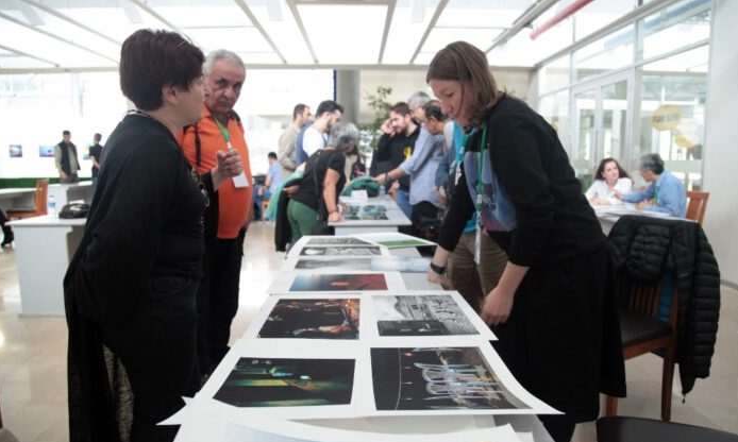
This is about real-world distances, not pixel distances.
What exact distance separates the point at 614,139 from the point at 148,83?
7289 millimetres

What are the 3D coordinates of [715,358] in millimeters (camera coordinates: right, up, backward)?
(1876, -747, -2657)

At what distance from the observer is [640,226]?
1966 millimetres

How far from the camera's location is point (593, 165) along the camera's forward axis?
306 inches

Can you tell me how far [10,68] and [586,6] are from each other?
10.7m

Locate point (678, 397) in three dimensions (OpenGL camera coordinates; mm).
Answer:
(1418, -810, -2242)

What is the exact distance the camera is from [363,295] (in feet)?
3.78

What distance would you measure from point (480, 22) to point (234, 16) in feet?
11.7

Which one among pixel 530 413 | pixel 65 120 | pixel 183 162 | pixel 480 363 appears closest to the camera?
pixel 530 413

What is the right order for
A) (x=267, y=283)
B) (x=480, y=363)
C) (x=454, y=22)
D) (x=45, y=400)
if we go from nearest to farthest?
1. (x=480, y=363)
2. (x=45, y=400)
3. (x=267, y=283)
4. (x=454, y=22)

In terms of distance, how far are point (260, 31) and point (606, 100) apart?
522 centimetres

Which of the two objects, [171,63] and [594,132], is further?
[594,132]

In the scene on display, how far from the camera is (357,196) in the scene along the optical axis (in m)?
4.22

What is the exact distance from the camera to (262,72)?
1019cm

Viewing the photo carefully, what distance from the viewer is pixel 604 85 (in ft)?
23.7

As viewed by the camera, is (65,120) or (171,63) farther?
(65,120)

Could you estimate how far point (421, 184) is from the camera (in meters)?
3.32

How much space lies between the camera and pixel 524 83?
1026 cm

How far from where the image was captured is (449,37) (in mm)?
8124

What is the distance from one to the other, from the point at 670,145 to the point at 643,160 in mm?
1257

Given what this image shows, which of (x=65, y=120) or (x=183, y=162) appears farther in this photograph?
(x=65, y=120)

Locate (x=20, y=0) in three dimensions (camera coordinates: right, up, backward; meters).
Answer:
(-4.11, 2.60, -5.79)

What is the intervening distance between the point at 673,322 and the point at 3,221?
6938 millimetres
